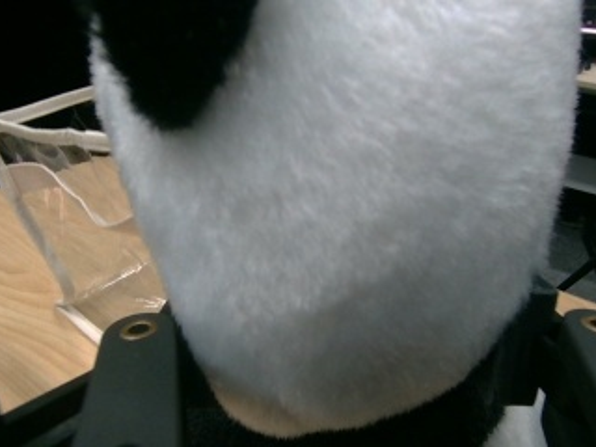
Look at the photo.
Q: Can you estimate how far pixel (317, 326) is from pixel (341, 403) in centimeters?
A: 1.7 cm
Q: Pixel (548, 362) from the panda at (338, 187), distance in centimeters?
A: 5.7 cm
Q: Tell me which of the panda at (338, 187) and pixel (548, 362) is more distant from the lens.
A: Pixel (548, 362)
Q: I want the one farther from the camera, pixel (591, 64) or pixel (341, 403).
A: Pixel (591, 64)
